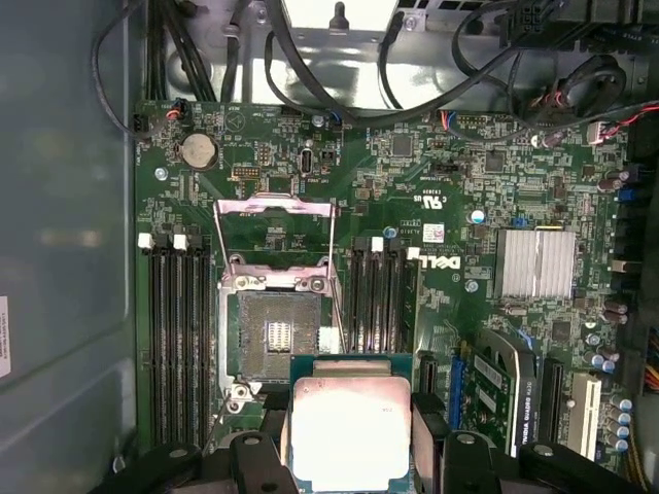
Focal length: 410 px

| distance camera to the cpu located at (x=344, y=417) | 139mm |
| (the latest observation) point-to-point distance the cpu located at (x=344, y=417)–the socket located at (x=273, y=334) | 124mm |
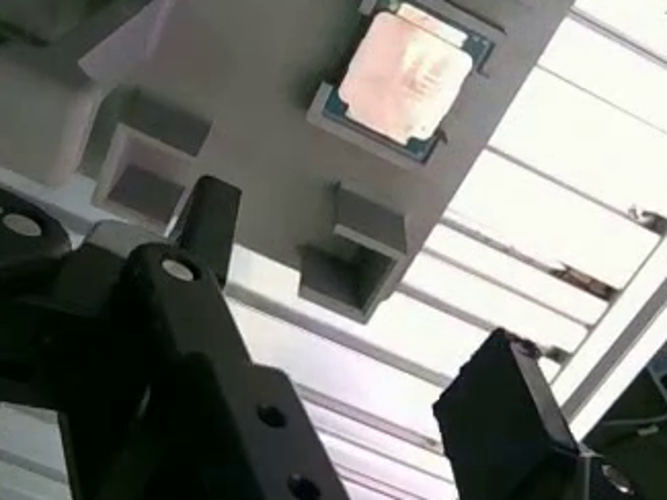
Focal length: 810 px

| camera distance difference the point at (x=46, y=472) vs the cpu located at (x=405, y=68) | 125mm |
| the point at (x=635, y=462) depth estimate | 1437mm |
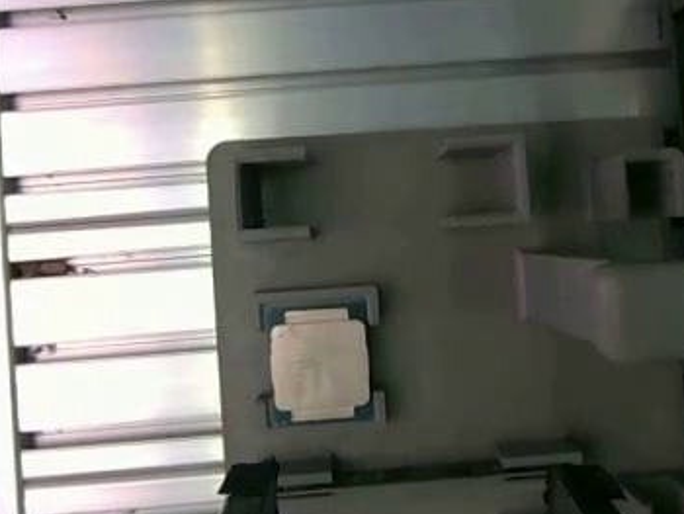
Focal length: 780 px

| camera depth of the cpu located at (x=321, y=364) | 348mm |
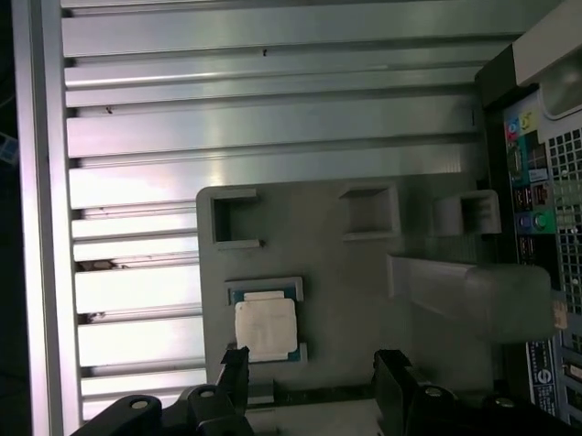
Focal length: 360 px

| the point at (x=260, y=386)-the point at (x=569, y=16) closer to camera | The point at (x=569, y=16) |
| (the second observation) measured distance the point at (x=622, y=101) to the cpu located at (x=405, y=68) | 97mm |
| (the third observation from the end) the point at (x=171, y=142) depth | 317mm |
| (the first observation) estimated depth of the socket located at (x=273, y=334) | 256mm |
